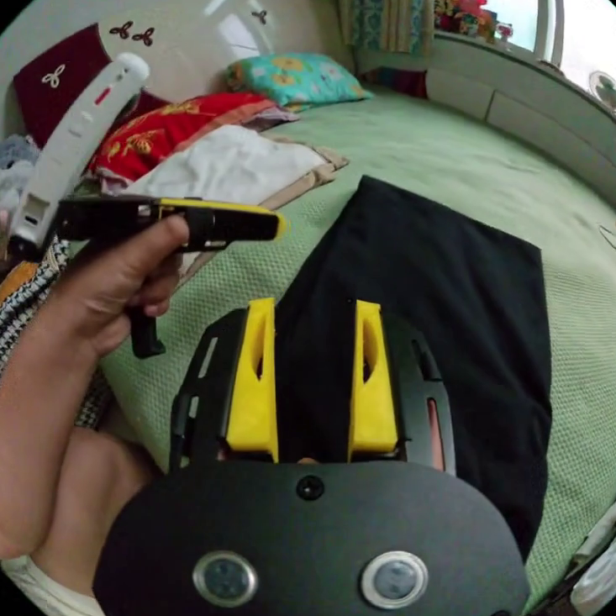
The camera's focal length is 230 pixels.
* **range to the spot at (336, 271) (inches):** 9.4
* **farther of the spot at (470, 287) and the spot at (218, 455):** spot at (470, 287)
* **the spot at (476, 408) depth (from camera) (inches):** 6.2
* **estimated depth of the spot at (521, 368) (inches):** 6.5
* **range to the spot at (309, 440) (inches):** 6.5
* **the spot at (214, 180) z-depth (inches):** 12.2
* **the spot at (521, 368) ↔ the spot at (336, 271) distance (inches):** 8.5
